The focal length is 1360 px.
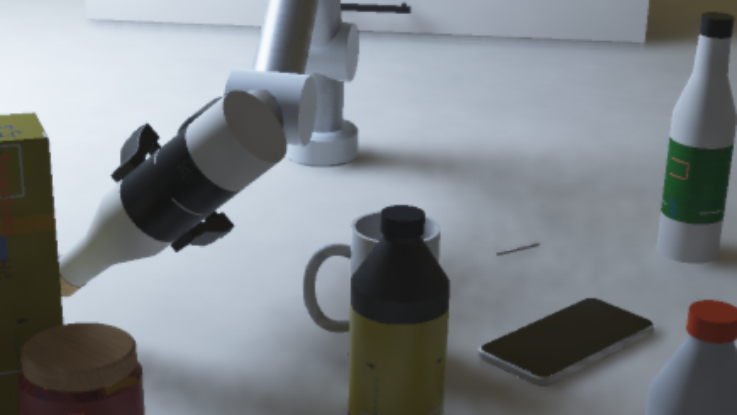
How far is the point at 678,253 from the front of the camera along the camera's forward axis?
50.07 inches

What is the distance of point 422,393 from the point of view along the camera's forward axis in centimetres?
93.6

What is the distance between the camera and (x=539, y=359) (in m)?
1.063

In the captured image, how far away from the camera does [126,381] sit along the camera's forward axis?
847 millimetres

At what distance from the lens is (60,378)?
82.5 cm

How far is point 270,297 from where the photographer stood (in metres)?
1.180

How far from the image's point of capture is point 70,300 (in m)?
1.165
